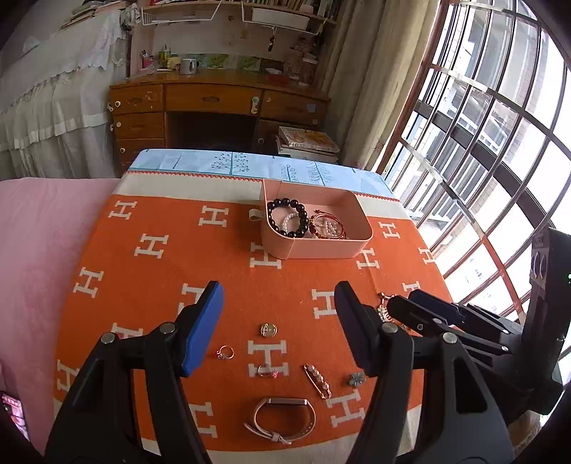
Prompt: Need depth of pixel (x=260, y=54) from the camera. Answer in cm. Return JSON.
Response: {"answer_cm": 116}

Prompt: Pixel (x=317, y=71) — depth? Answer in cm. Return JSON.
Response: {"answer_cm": 113}

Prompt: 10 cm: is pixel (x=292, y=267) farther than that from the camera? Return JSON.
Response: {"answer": true}

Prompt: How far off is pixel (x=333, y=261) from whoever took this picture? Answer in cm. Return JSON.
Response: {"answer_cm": 34}

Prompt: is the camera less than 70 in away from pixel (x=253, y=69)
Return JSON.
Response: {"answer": true}

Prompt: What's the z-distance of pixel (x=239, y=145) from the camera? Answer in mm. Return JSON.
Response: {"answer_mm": 1321}

